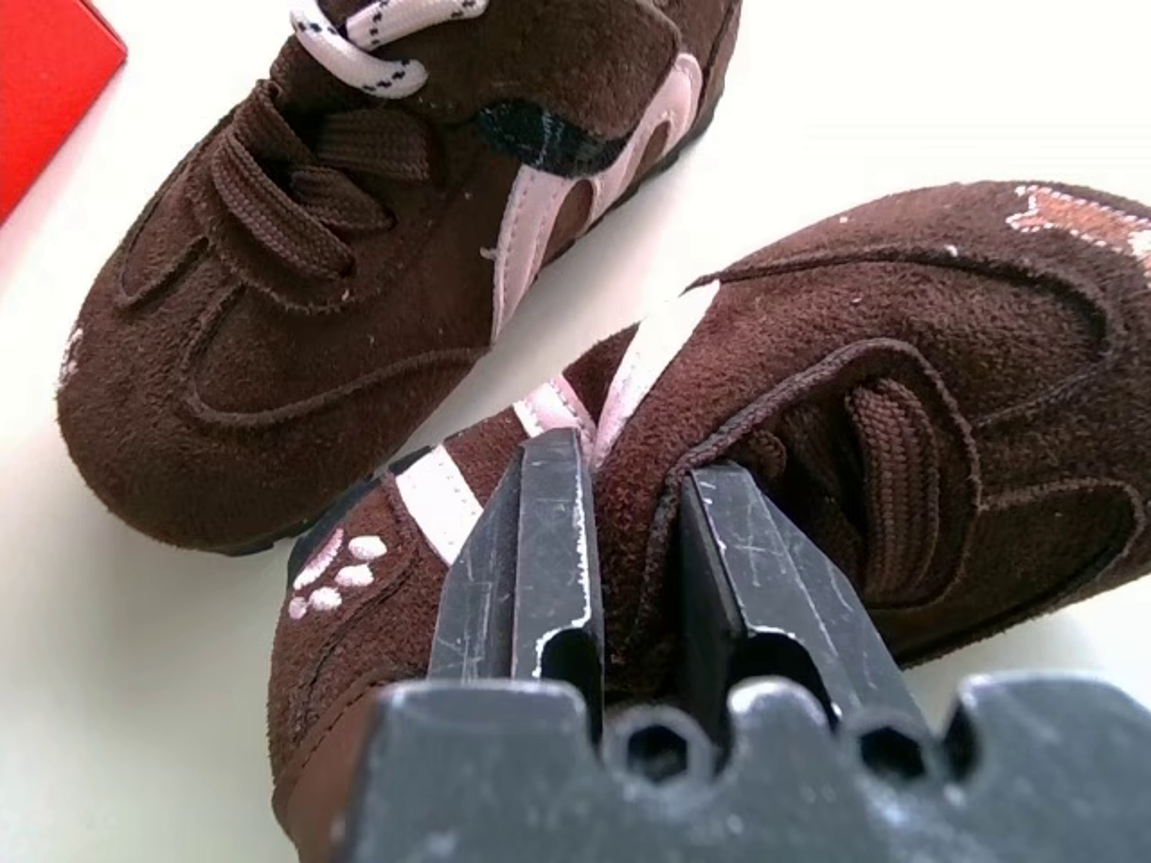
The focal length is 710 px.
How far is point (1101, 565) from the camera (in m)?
0.096
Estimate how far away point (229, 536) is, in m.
0.151
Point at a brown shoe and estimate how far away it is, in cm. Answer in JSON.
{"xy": [346, 243], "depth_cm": 13.5}
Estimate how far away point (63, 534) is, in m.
0.183
